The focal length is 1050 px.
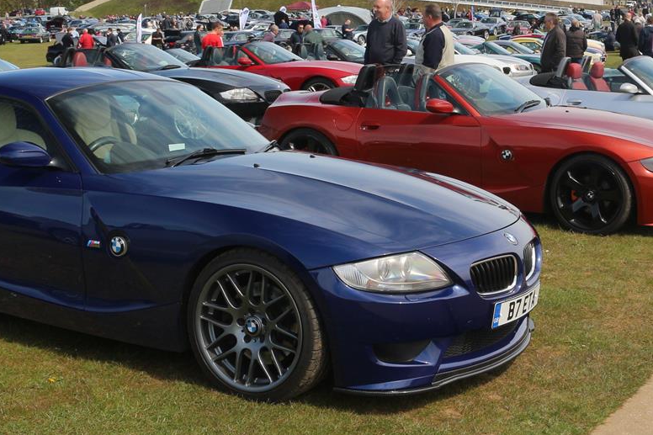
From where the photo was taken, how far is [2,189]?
18.0 feet

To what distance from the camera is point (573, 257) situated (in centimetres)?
747

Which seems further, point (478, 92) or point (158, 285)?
point (478, 92)

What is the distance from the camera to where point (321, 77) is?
1594 cm

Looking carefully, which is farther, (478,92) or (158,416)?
(478,92)

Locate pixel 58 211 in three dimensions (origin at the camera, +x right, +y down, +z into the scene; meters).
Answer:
(-1.28, -0.03, 5.24)

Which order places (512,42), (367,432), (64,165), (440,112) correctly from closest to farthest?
(367,432)
(64,165)
(440,112)
(512,42)

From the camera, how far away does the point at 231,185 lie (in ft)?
16.4

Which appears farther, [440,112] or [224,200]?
[440,112]

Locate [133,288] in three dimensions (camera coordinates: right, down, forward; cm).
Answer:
(-89, 32, 503)

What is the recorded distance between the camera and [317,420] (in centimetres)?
454

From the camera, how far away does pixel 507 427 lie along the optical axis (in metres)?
4.45

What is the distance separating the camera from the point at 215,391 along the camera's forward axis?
488 centimetres

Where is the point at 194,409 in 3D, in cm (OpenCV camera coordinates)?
(-56, 83, 469)

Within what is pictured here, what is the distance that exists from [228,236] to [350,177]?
0.86m

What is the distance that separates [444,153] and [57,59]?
12.7 m

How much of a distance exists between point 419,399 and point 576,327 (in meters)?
1.40

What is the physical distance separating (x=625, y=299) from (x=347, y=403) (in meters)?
2.43

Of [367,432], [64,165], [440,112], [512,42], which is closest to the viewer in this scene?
[367,432]

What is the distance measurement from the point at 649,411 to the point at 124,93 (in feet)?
10.5

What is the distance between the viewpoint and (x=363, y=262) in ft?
14.5

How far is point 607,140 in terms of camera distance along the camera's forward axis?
26.4 feet

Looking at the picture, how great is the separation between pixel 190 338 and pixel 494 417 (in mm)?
1423
